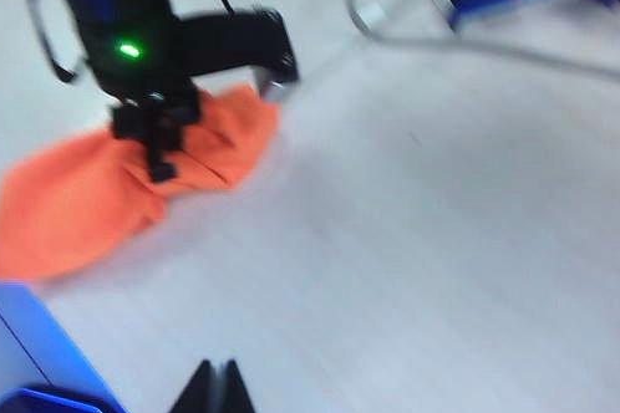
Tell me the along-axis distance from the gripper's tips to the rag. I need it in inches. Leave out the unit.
10.5
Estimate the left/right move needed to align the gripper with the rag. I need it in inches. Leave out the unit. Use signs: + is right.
-4.3
